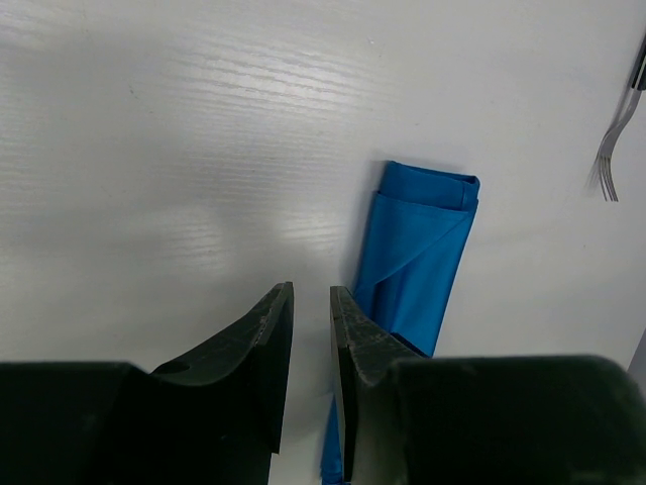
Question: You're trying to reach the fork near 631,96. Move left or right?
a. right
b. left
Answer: a

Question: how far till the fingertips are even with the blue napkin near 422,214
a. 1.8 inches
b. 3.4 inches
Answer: b

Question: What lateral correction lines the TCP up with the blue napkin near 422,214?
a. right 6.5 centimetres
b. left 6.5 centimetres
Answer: a

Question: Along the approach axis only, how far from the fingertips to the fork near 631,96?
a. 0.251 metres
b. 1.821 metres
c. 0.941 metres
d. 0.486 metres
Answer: a

